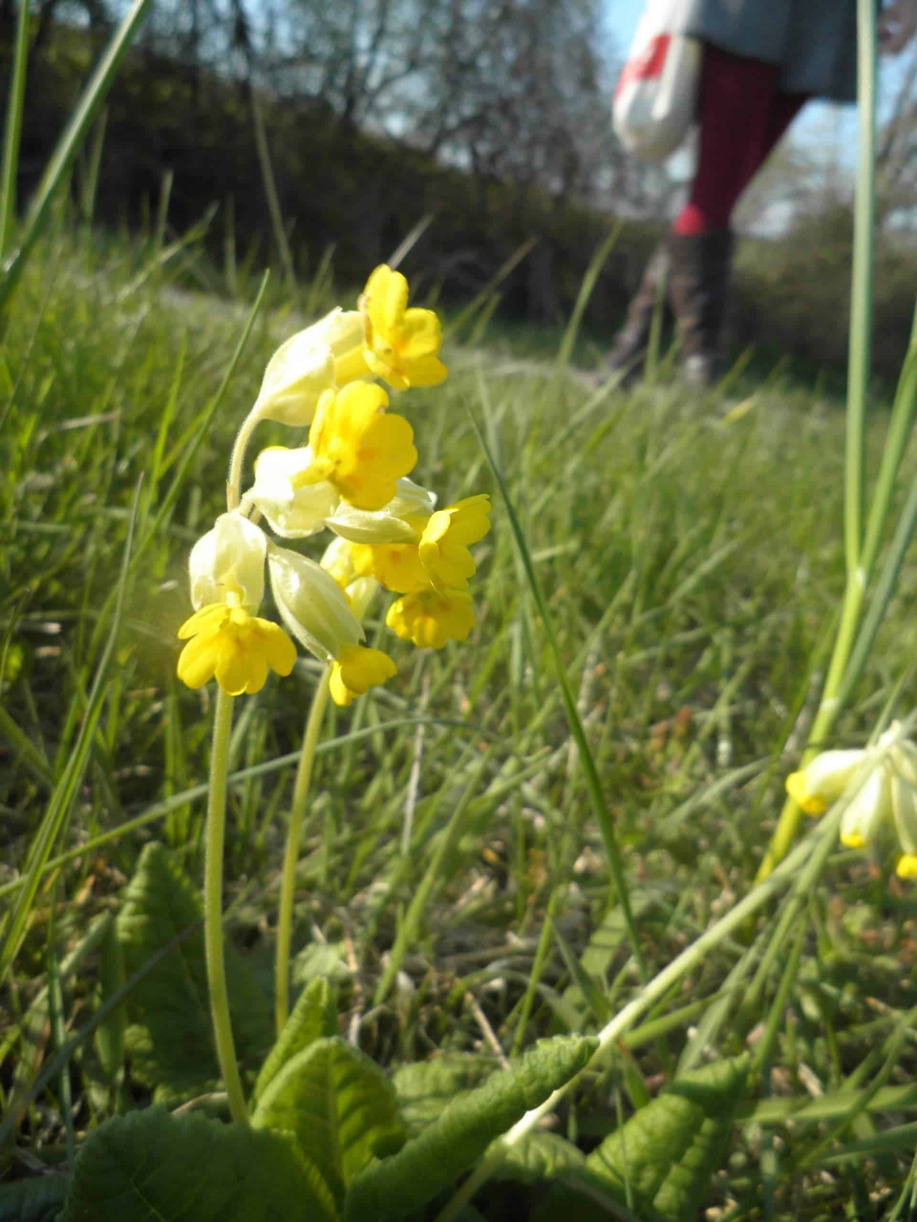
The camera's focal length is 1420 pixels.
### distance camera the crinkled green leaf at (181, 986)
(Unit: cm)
Roughly 30.7cm

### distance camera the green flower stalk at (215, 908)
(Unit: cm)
Roughly 23.7cm

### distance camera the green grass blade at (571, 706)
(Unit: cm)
Roughly 26.2cm

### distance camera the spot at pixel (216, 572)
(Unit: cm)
Roughly 23.7cm

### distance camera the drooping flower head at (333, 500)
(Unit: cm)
Roughly 23.5cm

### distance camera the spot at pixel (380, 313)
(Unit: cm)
Roughly 23.7cm

